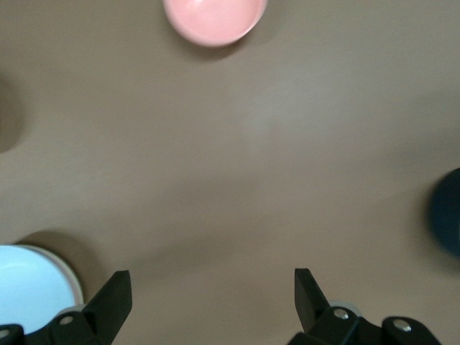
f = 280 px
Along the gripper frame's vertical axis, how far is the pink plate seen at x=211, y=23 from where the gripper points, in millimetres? up by 254 mm
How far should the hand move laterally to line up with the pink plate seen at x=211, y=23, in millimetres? left by 17 mm
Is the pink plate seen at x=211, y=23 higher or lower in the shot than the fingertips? higher
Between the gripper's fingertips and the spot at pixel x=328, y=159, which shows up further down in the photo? the gripper's fingertips
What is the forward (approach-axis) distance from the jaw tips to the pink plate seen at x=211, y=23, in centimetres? approx. 28.1 cm
